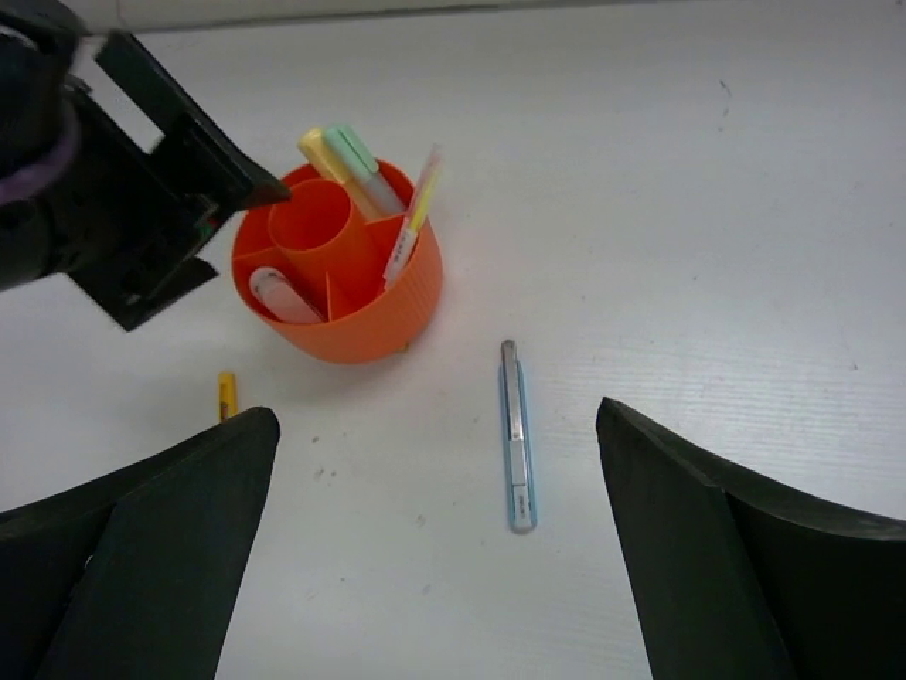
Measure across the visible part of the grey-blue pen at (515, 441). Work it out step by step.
Actual size ≈ 14.3 cm
Edges: (508, 340), (523, 531)
Size in pixels = √((523 - 508)² + (531 - 340)²) = 192 px
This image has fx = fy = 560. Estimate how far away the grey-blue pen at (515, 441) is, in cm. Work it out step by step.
Distance from the camera = focal length × actual size / size in pixels = 560 × 14.3 / 192 = 41.7 cm
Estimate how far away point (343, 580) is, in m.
0.395
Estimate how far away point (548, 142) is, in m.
0.518
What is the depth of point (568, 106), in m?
0.530
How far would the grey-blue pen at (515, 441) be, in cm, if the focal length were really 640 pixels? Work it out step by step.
Distance from the camera = focal length × actual size / size in pixels = 640 × 14.3 / 192 = 47.7 cm
